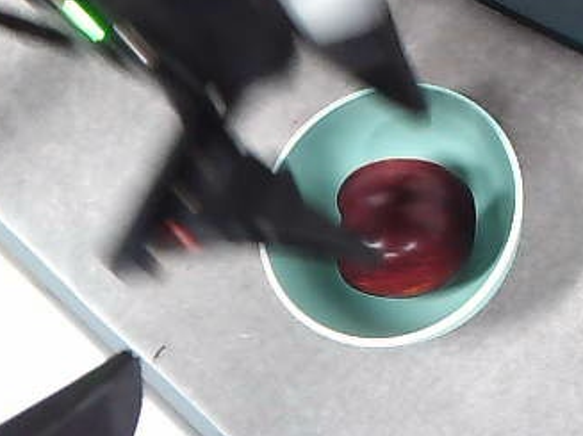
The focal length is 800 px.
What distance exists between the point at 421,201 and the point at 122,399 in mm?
237

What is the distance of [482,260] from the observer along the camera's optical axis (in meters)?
0.358

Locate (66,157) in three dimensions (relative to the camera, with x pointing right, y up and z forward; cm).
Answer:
(-13.3, 3.7, 50.1)

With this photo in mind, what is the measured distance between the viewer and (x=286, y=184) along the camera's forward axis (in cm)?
30.5

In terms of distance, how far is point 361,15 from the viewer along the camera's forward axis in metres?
0.220

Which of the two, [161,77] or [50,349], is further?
[50,349]

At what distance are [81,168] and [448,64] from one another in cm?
22.6

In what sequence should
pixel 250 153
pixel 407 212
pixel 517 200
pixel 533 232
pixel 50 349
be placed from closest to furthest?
pixel 250 153
pixel 517 200
pixel 407 212
pixel 533 232
pixel 50 349

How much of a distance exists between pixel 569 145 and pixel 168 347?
227 mm

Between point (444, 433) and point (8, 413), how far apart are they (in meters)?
0.238

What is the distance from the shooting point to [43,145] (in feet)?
1.682

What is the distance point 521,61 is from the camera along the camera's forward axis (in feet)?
1.300

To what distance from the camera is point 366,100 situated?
0.365m

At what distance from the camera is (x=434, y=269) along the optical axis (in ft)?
1.114

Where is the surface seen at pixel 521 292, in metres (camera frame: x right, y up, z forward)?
(0.105, -0.035, 0.359)

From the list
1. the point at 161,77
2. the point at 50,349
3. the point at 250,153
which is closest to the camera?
the point at 161,77

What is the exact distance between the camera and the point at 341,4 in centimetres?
21.2

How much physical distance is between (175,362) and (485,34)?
23.3 centimetres

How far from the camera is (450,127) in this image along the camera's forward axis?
1.202 ft

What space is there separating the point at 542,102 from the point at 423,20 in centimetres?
8.6

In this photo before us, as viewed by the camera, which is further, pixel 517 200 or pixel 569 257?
pixel 569 257

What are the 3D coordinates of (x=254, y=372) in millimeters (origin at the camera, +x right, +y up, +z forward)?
(-18, -76, 403)

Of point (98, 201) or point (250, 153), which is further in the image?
point (98, 201)
